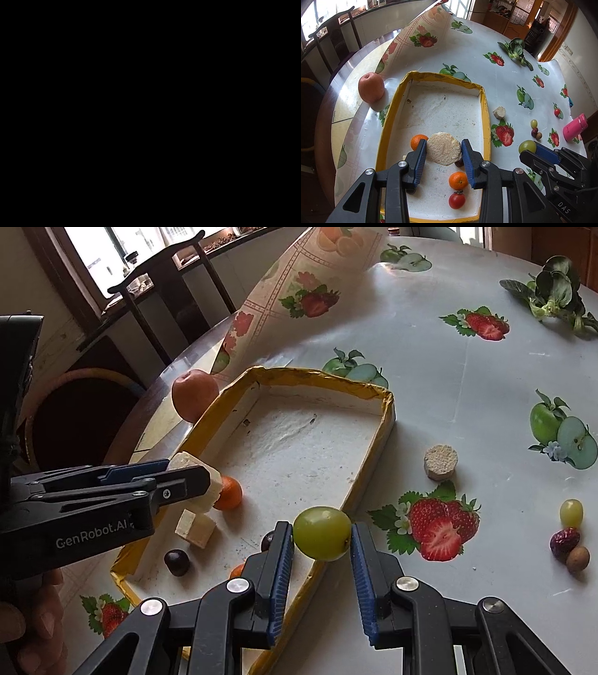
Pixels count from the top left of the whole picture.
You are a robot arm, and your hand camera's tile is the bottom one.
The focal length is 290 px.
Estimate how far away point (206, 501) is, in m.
0.189
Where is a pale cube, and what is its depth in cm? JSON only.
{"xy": [195, 528], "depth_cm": 25.0}
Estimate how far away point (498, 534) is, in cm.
20.0
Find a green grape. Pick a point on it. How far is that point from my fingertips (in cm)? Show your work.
Where the fingertips would meet: at (321, 535), depth ≈ 12.9 cm
Green grape: at (322, 533), depth ≈ 11.3 cm
Forward = object depth − fingertip depth = 11.3 − 12.9 = -1.6 cm
Right of the fingertips ≈ 0.0 cm
Down from the fingertips ≈ -0.6 cm
Total distance = √(forward² + right² + down²) = √((-1.6)² + 0.0² + (-0.6)²) = 1.7 cm
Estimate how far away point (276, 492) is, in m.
0.281
